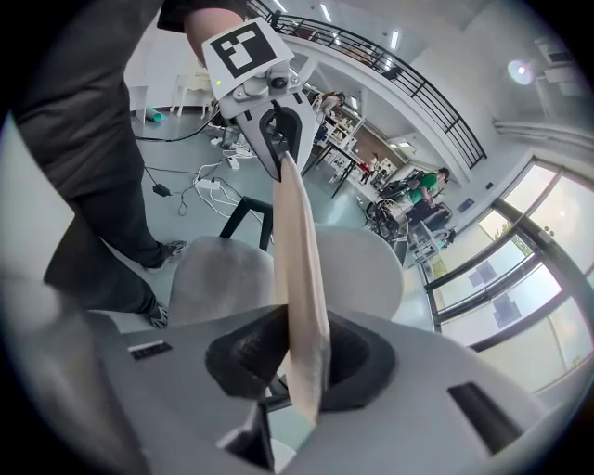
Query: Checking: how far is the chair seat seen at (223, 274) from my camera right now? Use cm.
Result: Depth: 41 cm.
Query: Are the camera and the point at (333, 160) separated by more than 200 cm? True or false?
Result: True
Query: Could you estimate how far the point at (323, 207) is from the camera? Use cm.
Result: Approximately 205 cm.
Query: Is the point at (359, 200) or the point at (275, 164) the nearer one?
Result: Pretty sure it's the point at (275, 164).
